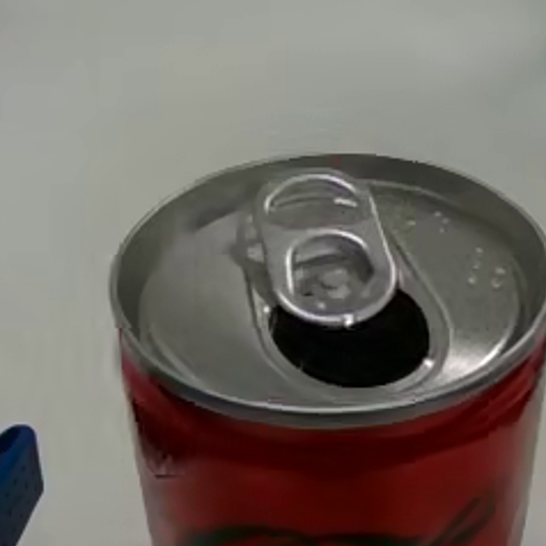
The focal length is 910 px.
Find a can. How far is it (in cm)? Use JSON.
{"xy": [333, 423], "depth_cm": 8.6}
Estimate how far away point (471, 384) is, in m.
0.089
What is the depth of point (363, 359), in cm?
9.9
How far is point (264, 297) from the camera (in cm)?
10.5
